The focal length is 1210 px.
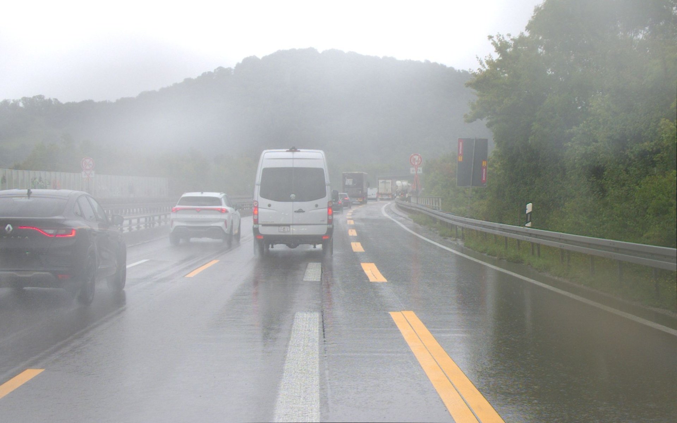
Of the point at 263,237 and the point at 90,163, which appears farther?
the point at 90,163

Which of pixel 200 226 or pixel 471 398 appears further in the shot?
pixel 200 226

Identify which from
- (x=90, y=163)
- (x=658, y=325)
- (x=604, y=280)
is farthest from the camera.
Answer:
(x=90, y=163)

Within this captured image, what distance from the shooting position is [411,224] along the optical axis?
69.1m

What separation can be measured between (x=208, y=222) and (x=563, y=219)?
40.5 ft

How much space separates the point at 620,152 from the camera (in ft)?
124

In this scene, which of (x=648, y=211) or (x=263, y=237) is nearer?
(x=263, y=237)

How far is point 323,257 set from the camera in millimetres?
28389

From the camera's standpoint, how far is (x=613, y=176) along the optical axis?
129 feet

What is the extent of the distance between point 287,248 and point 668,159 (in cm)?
992

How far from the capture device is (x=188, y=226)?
34517 mm

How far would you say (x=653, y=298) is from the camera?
17.8 metres

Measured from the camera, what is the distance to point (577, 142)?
4467 cm

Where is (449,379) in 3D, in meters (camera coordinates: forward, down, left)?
(9.77, 1.39, -0.92)

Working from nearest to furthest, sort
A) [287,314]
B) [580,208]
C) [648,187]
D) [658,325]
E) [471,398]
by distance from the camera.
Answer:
[471,398], [658,325], [287,314], [648,187], [580,208]

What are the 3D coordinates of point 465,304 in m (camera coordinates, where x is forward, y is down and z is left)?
(68.48, 5.49, -7.33)

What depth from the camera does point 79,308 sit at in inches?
590

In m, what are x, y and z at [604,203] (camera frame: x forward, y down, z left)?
(36.69, -0.10, -8.15)

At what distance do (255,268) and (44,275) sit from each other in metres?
14.0

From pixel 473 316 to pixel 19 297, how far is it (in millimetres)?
55269

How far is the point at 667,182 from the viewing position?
95.6 feet

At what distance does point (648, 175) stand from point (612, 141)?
21.6ft

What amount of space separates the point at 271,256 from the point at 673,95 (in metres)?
11.8
